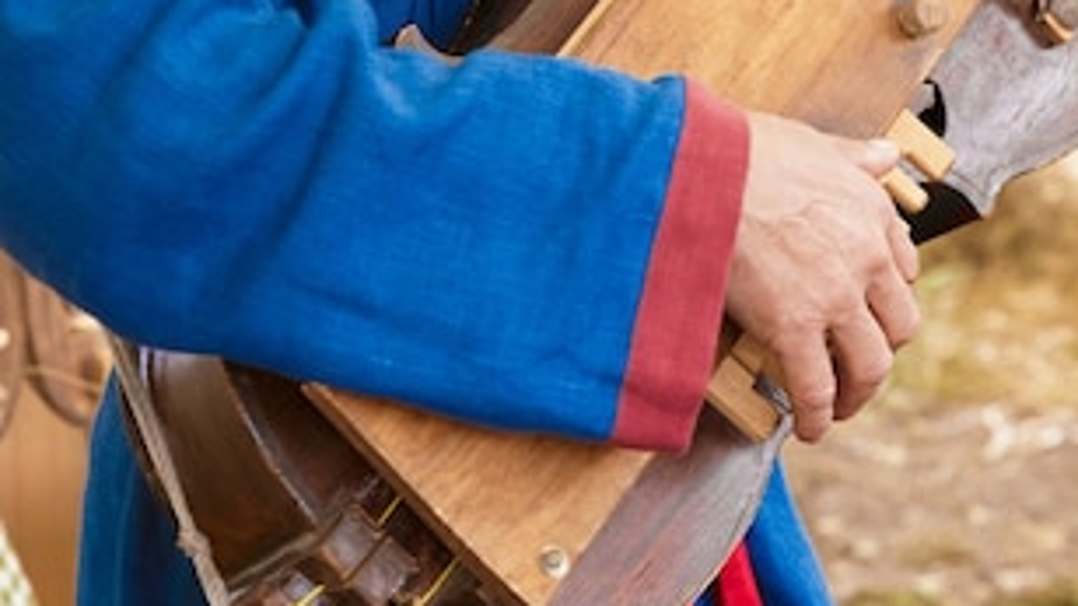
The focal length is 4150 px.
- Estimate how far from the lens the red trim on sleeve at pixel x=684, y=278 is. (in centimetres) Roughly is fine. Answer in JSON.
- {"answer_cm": 183}
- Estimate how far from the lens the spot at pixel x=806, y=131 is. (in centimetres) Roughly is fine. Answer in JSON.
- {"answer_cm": 188}
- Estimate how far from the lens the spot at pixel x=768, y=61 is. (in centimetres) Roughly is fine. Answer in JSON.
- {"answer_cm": 192}
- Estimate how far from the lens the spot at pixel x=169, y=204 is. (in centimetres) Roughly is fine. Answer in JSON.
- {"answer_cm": 175}
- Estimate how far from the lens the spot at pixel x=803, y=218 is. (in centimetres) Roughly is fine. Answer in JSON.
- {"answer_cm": 186}
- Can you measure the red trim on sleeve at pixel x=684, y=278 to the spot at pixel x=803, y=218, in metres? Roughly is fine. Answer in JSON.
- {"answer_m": 0.07}
